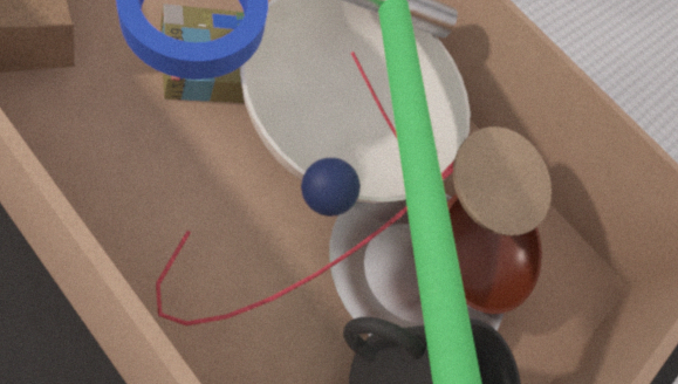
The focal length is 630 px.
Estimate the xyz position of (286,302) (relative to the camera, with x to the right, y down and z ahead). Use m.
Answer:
(-0.039, 0.081, 0.462)

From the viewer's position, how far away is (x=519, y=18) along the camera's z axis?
0.526 m

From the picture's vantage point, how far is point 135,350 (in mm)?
335

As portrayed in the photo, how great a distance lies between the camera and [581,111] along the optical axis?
528 millimetres

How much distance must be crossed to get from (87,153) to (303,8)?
210 mm

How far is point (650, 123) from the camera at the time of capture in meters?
1.710

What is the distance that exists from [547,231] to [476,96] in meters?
0.141

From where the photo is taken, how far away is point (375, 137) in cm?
55.2

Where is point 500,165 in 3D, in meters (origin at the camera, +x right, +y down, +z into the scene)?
(0.126, -0.021, 0.496)

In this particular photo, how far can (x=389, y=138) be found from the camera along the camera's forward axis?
0.554 m

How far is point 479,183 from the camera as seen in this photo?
1.590 feet

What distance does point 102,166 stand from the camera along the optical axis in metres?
0.465

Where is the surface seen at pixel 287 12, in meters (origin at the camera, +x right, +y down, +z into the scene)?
(-0.042, -0.147, 0.510)

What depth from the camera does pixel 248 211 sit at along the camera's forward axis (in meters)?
0.488
